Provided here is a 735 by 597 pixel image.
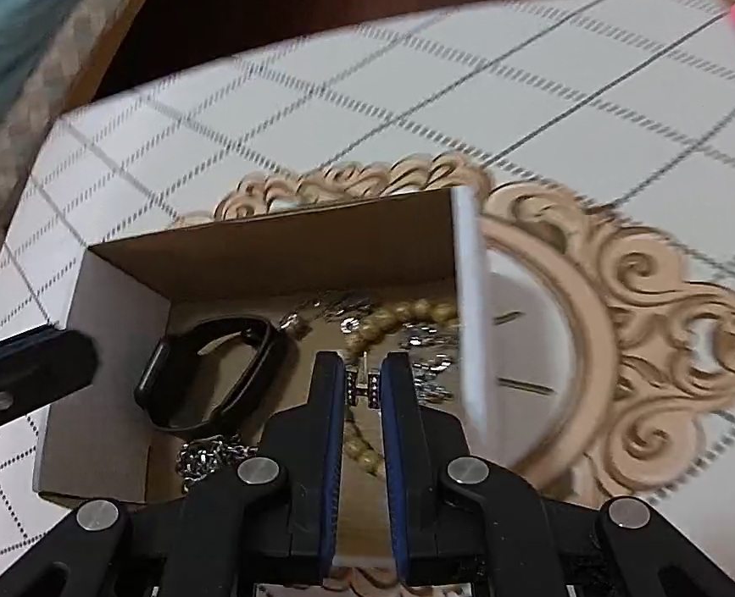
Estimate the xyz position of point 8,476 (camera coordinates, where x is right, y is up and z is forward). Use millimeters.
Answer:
(-240, -129, 278)

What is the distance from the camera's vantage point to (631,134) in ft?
0.748

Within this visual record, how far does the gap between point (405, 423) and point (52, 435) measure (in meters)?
0.178

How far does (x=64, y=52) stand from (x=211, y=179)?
0.430 meters

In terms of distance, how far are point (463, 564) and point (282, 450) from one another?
3.5 cm

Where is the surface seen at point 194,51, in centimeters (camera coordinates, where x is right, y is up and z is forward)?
(-43.4, 60.7, 114.5)

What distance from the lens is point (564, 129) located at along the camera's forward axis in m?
0.242

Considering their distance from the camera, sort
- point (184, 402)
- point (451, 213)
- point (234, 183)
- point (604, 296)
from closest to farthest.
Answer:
point (451, 213) → point (604, 296) → point (184, 402) → point (234, 183)

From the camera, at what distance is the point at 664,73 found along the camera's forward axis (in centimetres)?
23.2

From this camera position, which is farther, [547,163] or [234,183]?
[234,183]

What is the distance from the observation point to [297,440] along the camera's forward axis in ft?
0.283

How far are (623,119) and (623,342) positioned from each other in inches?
4.59

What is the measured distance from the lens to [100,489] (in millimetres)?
213

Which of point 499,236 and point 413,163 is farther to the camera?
point 413,163

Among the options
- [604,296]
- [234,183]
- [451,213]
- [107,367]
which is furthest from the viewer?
[234,183]

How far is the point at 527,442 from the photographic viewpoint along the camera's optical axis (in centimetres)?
19.8

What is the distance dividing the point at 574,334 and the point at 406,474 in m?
0.151

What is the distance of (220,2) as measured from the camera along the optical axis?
3.957 ft

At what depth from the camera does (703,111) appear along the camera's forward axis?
0.217m

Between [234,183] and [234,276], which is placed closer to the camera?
[234,276]

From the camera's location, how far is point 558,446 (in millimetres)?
193

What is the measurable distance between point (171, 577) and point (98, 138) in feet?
1.352

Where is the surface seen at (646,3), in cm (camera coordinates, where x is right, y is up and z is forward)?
(17.5, 17.6, 25.1)
